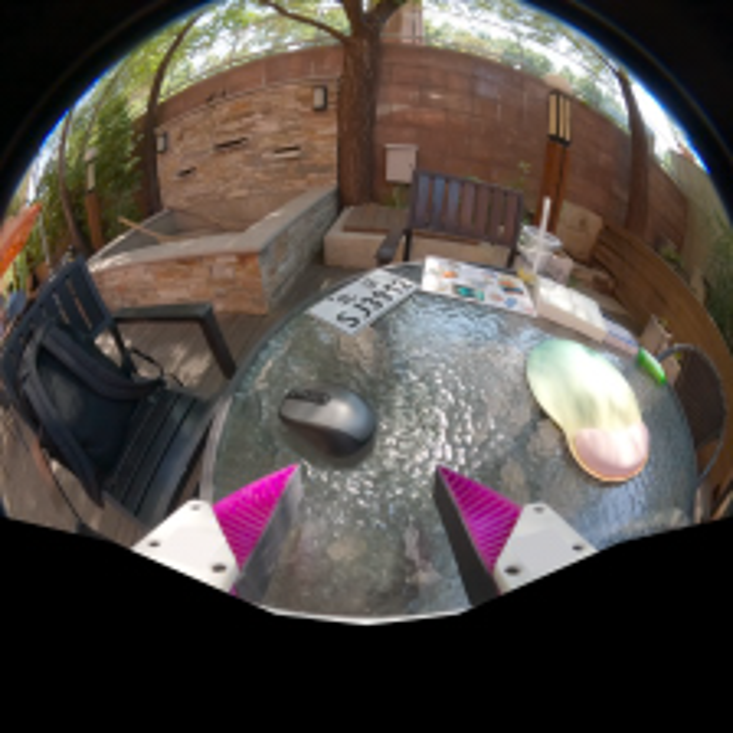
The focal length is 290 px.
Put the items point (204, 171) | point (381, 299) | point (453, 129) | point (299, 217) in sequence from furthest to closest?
point (204, 171) > point (453, 129) > point (299, 217) > point (381, 299)

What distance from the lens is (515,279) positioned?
51.5 centimetres

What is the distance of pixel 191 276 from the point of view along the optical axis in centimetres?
148.4

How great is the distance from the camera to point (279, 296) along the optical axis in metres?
1.743

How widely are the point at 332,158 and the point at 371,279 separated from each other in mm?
2853

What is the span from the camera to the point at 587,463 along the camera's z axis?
22.2 centimetres

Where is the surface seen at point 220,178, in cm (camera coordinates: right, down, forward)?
(-178.8, -229.1, 257.7)

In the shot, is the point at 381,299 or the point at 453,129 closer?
the point at 381,299

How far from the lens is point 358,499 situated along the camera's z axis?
0.706ft

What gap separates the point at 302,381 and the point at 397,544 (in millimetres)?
193

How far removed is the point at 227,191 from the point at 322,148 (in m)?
1.297

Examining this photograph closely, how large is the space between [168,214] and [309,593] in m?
4.382

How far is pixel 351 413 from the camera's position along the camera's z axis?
0.779ft

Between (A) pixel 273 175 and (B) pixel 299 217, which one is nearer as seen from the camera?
(B) pixel 299 217

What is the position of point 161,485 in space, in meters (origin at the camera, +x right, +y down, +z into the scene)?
(-0.445, 0.261, 0.456)

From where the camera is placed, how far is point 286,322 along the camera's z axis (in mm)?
375

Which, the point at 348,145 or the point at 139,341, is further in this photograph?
the point at 348,145

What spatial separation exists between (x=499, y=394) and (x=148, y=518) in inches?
26.71

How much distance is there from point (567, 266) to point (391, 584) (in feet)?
6.347

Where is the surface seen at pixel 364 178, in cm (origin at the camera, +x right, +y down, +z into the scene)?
(-2.4, -199.5, 258.0)

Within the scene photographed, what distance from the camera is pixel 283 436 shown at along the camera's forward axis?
0.835ft

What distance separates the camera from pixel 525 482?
22.2 centimetres

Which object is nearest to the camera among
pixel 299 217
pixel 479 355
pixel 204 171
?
pixel 479 355
